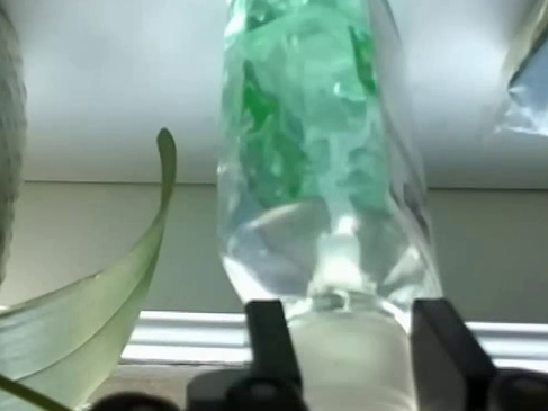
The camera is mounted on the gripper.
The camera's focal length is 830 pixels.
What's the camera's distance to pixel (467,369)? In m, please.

It's 0.139 m away.

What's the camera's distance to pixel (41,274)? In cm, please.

Roughly 28.7 cm.

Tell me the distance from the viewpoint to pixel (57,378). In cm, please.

Close to 19.8 cm.

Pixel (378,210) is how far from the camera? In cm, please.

17.8 cm, roughly.

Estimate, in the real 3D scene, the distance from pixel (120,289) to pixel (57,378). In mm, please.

27 mm or so.

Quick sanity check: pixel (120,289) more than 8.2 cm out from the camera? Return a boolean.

True

